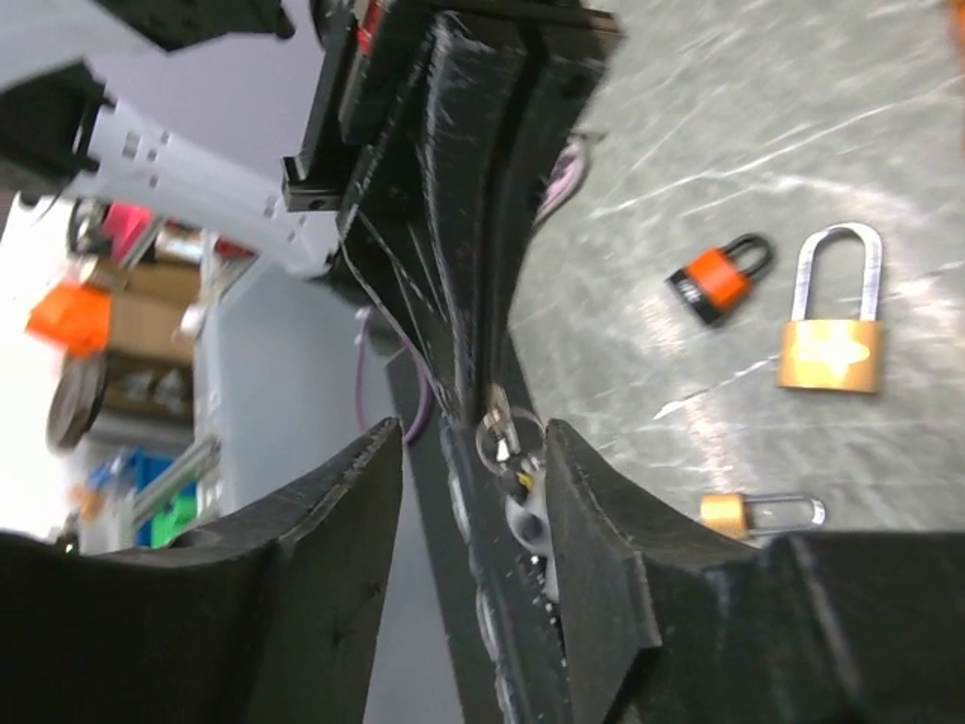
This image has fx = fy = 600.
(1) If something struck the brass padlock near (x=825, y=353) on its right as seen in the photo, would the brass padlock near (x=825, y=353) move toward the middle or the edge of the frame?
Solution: The middle.
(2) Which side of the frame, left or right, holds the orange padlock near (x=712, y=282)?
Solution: Right.
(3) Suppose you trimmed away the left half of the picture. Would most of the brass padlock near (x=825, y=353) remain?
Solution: Yes.
